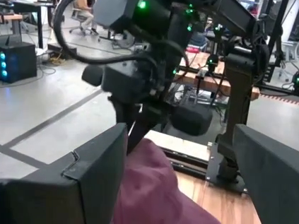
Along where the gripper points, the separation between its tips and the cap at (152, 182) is 16.1 centimetres.
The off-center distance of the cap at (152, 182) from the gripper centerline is 2.2 centimetres to the left.
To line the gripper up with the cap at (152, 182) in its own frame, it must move 16.0 centimetres down.
